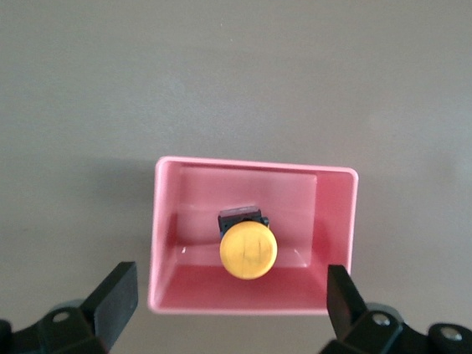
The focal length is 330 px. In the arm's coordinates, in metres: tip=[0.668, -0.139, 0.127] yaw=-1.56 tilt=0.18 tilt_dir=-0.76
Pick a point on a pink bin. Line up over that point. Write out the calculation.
Pink bin: pixel (164, 237)
Where the gripper would land: (230, 246)
Error right in the image ≈ -0.048 m
Error up in the image ≈ 0.000 m
Image right, in the arm's axes = (cos(yaw), sin(yaw)) = (cos(-1.56), sin(-1.56)) = (0.011, -1.000)
Image up, in the arm's axes = (-sin(yaw), cos(yaw)) = (1.000, 0.011)
Move = error right × image right + error up × image up = -0.048 × (0.011, -1.000) + 0.000 × (1.000, 0.011) = (-0.001, 0.048) m
Goal = tip + move = (0.668, -0.139) + (-0.001, 0.048) = (0.667, -0.091) m
Length of the move = √((-0.001)² + 0.048²) = 0.048 m
Lined up before moving (within 0.02 m)? 0.048 ≥ 0.02, so no
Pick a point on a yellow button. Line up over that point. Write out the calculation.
Yellow button: pixel (247, 250)
Where the gripper would land: (230, 246)
Error right in the image ≈ 0.011 m
Error up in the image ≈ -0.003 m
Image right, in the arm's axes = (cos(yaw), sin(yaw)) = (cos(-1.56), sin(-1.56)) = (0.011, -1.000)
Image up, in the arm's axes = (-sin(yaw), cos(yaw)) = (1.000, 0.011)
Move = error right × image right + error up × image up = 0.011 × (0.011, -1.000) + (-0.003) × (1.000, 0.011) = (-0.003, -0.011) m
Goal = tip + move = (0.668, -0.139) + (-0.003, -0.011) = (0.665, -0.150) m
Length of the move = √((-0.003)² + (-0.011)²) = 0.011 m
Lined up before moving (within 0.02 m)? 0.011 < 0.02, so yes
